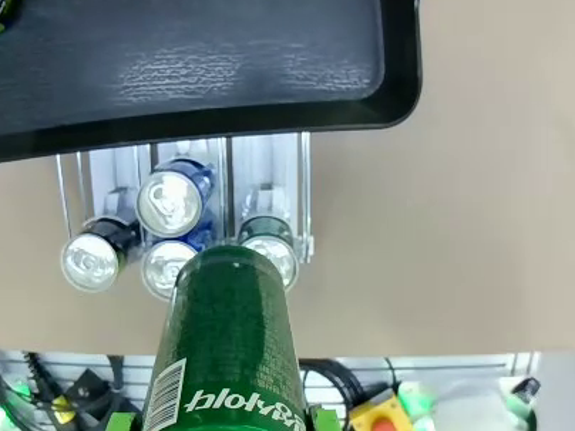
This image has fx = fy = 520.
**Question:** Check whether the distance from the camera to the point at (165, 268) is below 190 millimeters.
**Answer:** no

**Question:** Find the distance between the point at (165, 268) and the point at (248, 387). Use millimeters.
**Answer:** 285 millimeters

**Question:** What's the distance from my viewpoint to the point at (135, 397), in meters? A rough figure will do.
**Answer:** 0.74 meters

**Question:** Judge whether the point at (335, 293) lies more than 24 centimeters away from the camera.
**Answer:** yes

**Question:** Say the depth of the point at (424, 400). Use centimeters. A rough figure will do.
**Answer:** 74 centimeters

